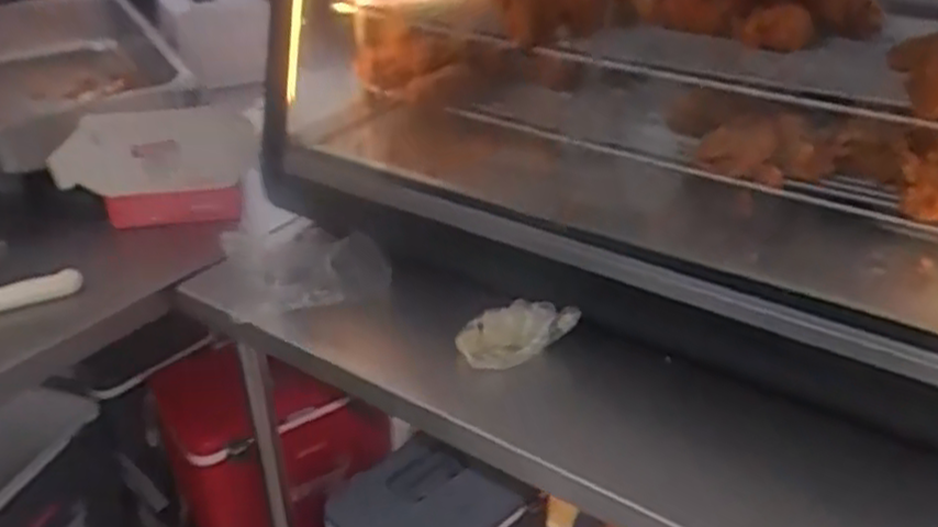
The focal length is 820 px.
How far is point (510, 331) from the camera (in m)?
0.897
